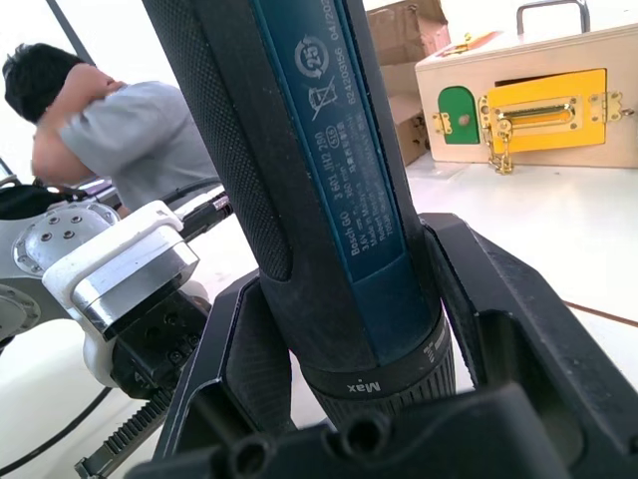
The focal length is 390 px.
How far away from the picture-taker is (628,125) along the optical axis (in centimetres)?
32.1

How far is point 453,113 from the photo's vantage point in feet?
1.389

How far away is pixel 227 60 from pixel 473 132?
0.410 m

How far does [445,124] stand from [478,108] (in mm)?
44

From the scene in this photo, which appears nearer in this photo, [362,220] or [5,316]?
[362,220]

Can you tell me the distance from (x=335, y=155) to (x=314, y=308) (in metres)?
0.029

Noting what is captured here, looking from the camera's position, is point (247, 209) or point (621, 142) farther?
point (621, 142)

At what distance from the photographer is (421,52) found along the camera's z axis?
0.555m

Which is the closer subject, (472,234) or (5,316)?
(472,234)

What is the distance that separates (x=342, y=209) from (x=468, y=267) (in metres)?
0.023

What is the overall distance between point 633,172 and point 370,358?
0.411 meters

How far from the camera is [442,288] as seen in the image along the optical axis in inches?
3.02

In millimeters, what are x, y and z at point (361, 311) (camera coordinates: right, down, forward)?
(8, 14, 72)

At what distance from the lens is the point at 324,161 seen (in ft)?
0.204

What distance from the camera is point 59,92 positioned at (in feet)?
2.800

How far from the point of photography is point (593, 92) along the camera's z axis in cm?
32.2

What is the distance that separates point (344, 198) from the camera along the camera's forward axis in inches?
2.56

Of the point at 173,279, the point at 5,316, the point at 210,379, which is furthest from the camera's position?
the point at 5,316

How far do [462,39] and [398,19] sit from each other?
0.352ft

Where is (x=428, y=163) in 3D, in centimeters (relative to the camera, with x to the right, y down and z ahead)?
(13.0, -8.8, 46.0)

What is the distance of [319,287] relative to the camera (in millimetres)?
71

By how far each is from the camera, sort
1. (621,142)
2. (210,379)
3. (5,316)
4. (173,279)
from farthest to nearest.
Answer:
(621,142) > (5,316) > (173,279) > (210,379)

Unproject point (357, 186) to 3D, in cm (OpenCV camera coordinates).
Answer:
(0.6, -0.9, 6.5)
